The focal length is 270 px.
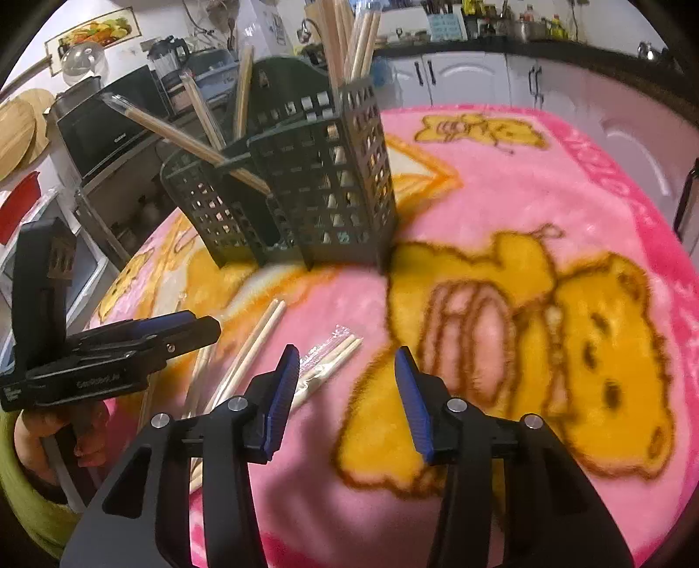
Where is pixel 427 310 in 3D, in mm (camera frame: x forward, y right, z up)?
(151, 47, -14)

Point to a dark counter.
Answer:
(480, 46)

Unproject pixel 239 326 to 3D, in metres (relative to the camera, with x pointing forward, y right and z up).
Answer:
(0.185, -0.079, -0.029)

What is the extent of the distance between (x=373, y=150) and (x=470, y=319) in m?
0.12

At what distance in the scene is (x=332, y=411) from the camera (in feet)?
0.41

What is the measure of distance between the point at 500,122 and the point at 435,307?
396mm

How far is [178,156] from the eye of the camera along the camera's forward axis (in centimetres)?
18.5

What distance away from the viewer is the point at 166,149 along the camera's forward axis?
3.367 ft

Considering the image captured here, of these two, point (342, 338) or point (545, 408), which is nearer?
point (545, 408)

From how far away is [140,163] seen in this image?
91.1cm

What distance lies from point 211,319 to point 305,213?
0.303 ft

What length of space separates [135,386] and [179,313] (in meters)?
0.09

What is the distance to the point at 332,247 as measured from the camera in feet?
0.61

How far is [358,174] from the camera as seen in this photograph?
0.14 meters

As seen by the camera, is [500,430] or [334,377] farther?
[334,377]

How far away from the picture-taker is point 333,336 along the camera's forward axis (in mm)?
158

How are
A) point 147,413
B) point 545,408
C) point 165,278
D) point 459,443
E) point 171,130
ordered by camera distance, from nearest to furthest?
point 459,443 < point 545,408 < point 171,130 < point 147,413 < point 165,278

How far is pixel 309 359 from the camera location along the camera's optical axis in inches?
5.92
